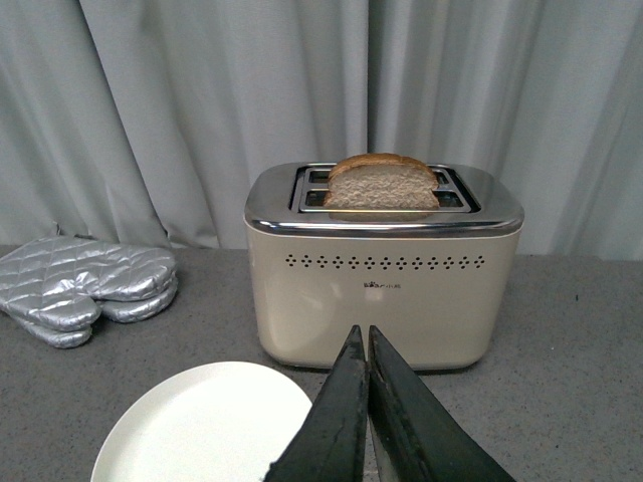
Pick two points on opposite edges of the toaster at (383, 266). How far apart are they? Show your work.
Actual size ≈ 23.5 cm
Opposite edges: (250, 264), (510, 268)
Size in the image = √((510 - 250)² + (268 - 264)²) = 260 px
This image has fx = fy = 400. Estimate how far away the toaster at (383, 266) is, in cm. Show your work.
Depth = focal length · actual size / size in the image = 400 · 23.5 / 260 = 36.2 cm
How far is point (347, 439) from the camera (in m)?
0.06
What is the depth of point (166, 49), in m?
0.51
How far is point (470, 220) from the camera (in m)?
0.33
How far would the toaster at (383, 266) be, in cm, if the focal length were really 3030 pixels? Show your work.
Depth = focal length · actual size / size in the image = 3030 · 23.5 / 260 = 273.9 cm
